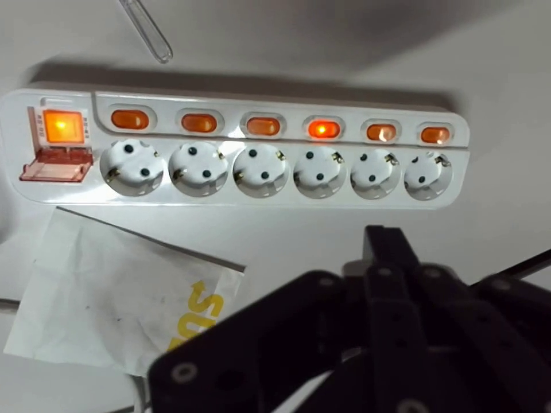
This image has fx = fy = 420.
> how far the point at <390, 193> from the point at <42, 206>
Give it in inches.
My estimate is 10.2 inches.
> For the log: distance between the point at <90, 100> and the large main switch near <63, 126>? Give it in inches.
I get 0.9 inches.
> In three-dimensional space, how far apart are the point at <5, 153> and the point at <172, 246>? Give it in inches.
The distance is about 5.1 inches.
> The point at <42, 206> or the point at <5, 153>: which one is nearer the camera?
The point at <5, 153> is in front.
